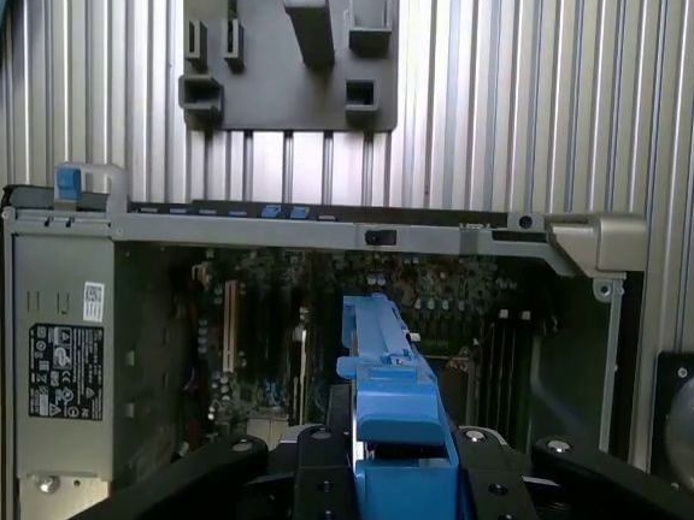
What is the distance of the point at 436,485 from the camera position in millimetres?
94

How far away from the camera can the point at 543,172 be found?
18.13 inches

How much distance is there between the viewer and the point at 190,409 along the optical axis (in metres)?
0.450

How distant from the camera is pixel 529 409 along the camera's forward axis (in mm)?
454

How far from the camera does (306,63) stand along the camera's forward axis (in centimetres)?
44.6

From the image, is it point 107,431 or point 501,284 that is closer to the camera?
point 107,431

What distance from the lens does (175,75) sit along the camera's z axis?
1.501ft

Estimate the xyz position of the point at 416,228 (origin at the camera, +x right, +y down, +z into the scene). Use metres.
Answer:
(0.043, -0.020, 0.296)

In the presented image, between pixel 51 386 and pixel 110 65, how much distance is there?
0.314 meters

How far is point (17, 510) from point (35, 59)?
0.402 m

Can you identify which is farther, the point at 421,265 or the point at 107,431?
the point at 421,265

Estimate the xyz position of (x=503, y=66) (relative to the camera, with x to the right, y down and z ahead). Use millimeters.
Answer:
(152, -188, 454)

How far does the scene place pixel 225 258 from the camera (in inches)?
17.73

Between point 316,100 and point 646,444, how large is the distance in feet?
1.599

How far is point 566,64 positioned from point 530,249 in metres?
0.249

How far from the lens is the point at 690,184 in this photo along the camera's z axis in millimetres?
461

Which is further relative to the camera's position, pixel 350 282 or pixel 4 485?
pixel 350 282

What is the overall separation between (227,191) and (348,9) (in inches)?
8.04

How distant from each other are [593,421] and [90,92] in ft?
1.724

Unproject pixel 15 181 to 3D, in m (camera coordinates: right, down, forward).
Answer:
(-0.333, -0.079, 0.466)

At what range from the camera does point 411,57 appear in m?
0.454
